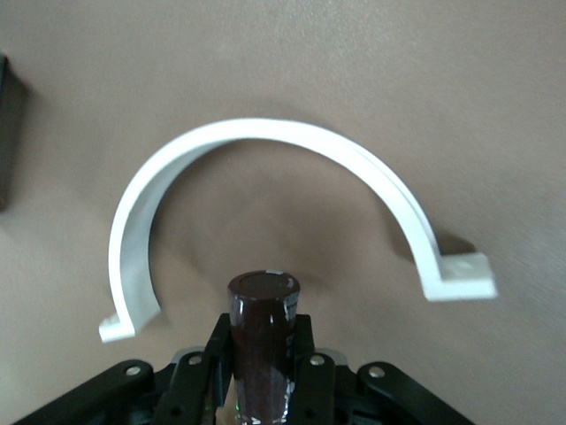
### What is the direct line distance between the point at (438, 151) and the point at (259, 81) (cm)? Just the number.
8.3

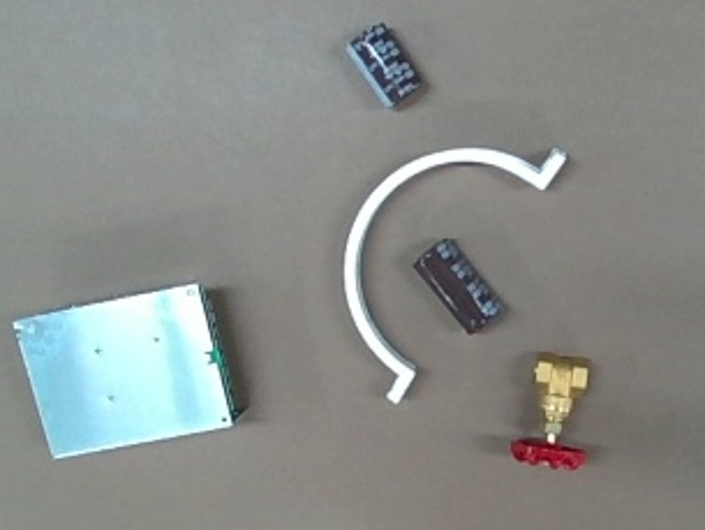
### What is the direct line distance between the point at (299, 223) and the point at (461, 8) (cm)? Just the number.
17.7

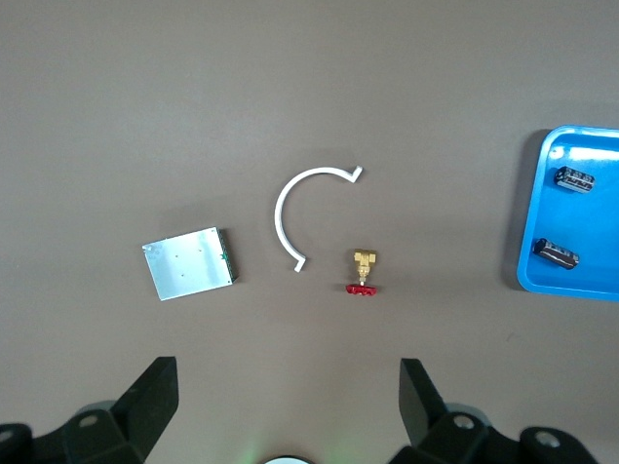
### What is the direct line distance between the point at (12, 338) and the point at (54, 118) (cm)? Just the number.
41.4

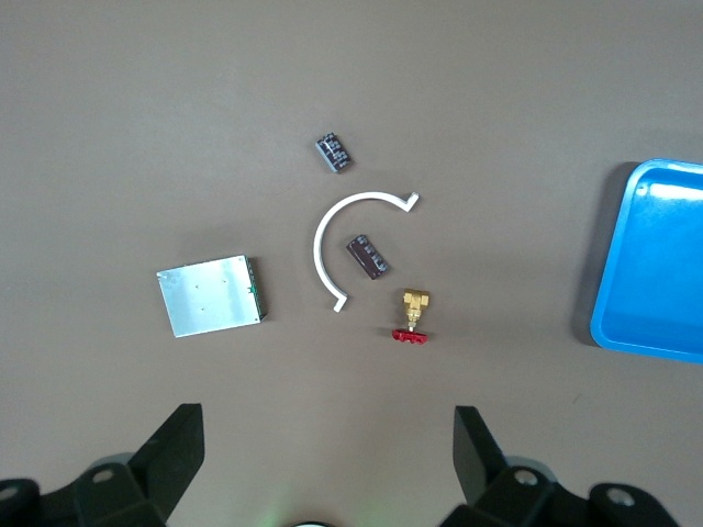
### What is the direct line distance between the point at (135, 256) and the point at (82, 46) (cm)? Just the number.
29.6

